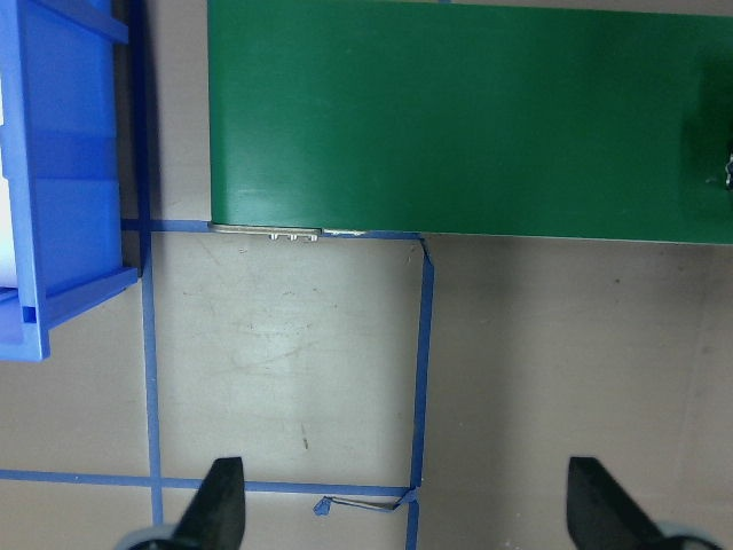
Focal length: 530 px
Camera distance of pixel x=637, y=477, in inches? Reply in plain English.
Pixel x=637, y=477 lies at roughly 19.2in from the camera.
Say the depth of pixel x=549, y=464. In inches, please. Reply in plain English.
From where the picture was taken, pixel x=549, y=464 is about 19.1in away.
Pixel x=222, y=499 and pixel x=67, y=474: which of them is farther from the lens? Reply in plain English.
When pixel x=222, y=499 and pixel x=67, y=474 are compared by camera distance, the farther is pixel x=67, y=474.
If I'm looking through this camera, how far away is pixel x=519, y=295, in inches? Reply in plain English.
Seen from the camera, pixel x=519, y=295 lies at a depth of 18.0in.
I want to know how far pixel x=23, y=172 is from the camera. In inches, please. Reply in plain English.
Along the camera's viewing axis, pixel x=23, y=172 is 12.0in out.
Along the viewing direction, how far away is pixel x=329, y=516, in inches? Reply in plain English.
Pixel x=329, y=516 sits 19.6in from the camera.
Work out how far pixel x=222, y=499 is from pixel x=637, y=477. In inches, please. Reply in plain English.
The actual distance between pixel x=222, y=499 and pixel x=637, y=477 is close to 18.8in.
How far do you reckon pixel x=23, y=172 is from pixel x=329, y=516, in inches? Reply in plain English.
The distance separating pixel x=23, y=172 and pixel x=329, y=516 is roughly 15.0in.
